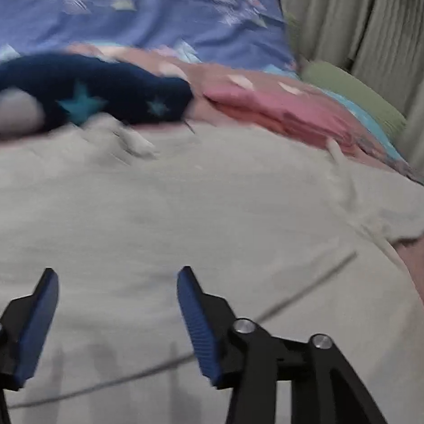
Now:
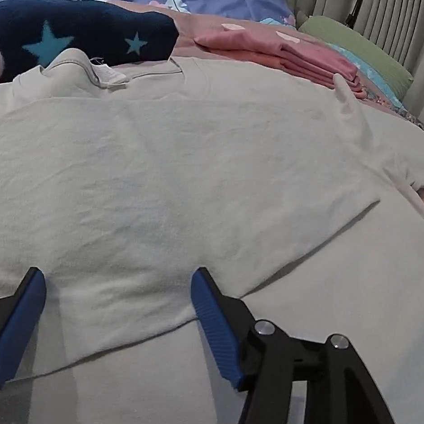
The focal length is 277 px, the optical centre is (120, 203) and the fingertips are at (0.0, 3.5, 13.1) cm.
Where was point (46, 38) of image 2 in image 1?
[79, 96]
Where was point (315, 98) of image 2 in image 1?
[308, 163]
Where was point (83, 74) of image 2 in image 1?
[118, 143]
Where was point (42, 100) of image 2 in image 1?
[85, 165]
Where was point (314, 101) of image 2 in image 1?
[307, 166]
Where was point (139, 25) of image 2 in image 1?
[160, 90]
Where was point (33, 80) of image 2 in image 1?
[76, 145]
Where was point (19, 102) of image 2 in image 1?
[65, 164]
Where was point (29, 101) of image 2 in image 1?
[73, 164]
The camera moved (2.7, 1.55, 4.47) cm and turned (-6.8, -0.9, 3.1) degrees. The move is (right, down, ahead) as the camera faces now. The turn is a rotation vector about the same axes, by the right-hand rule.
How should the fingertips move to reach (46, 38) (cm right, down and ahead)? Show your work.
Same point in image 1: (79, 96)
Lens distortion: too large to triangulate
Depth ≈ 24.1 cm
Right of the camera ≈ -7.6 cm
Down from the camera ≈ -17.1 cm
From the fingertips = (right, down, depth) - fingertips = (-7.6, -17.1, 24.1) - (0.0, 3.5, 13.1) = (-7.6, -20.6, 11.0) cm
If I closed now, would that point be between the fingertips? no
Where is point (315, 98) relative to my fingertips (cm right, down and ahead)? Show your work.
Same point in image 1: (308, 163)
Lens distortion: too large to triangulate
Depth ≈ 22.2 cm
Right of the camera ≈ 20.5 cm
Down from the camera ≈ -11.0 cm
From the fingertips = (right, down, depth) - fingertips = (20.5, -11.0, 22.2) - (0.0, 3.5, 13.1) = (20.5, -14.5, 9.1) cm
If I closed now, would that point be between the fingertips? no
